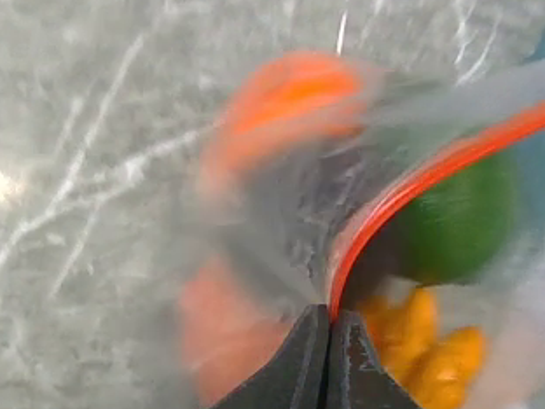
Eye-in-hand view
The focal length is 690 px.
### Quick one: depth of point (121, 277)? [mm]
387 millimetres.

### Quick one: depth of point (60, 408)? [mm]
370 millimetres.

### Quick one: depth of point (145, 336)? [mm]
387 millimetres.

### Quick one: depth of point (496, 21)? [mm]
493 millimetres.

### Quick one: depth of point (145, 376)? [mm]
385 millimetres.

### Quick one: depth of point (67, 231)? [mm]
380 millimetres.

